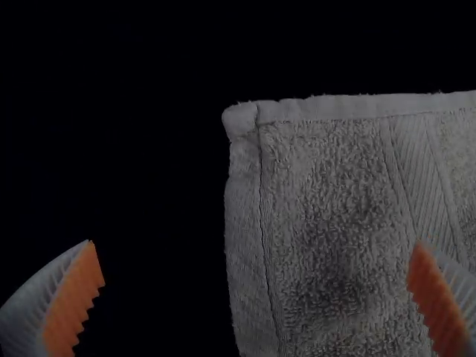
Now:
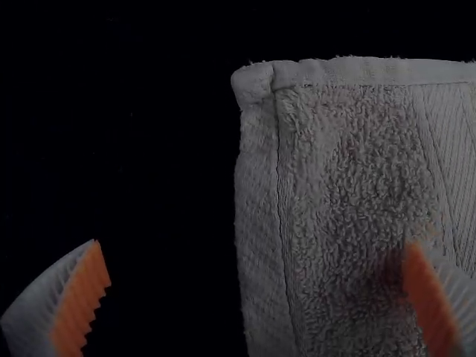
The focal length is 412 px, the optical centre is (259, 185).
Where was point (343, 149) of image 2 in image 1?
[317, 174]
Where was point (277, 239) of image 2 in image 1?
[259, 248]
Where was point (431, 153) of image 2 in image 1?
[396, 175]
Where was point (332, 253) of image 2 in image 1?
[307, 259]
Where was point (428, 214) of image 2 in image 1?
[391, 225]
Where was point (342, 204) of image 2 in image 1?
[315, 219]
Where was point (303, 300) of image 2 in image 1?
[281, 298]
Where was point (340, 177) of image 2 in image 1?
[314, 196]
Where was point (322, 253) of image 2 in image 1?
[298, 260]
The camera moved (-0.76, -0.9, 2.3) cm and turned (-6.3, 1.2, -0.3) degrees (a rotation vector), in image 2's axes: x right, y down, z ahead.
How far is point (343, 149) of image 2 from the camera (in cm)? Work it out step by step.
In image 1: (317, 174)
Lens distortion: small
Corrected for the turn = (317, 174) rotated by (6.3, -1.2, 0.3) degrees = (309, 129)
Parallax in x = 309 − 343 = -34 px
Pixels from centre = 309 − 259 = 50 px
Depth = (focal length × move right − pixels from centre × move ahead) / parallax = (412 × (-0.76) − 50 × 2.3) / (-34) = (-313.12 − 115) / (-34) = -428.12 / (-34) = 12.6 cm
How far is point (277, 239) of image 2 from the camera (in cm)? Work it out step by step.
In image 1: (259, 248)
Lens distortion: small
Corrected for the turn = (259, 248) rotated by (6.3, -1.2, 0.3) degrees = (250, 202)
Parallax in y = 202 − 239 = -37 px
Pixels from centre = 202 − 185 = 17 px
Depth = (focal length × move down − pixels from centre × move ahead) / parallax = (412 × (-0.9) − 17 × 2.3) / (-37) = (-370.8 − 39.1) / (-37) = -409.9 / (-37) = 11.1 cm
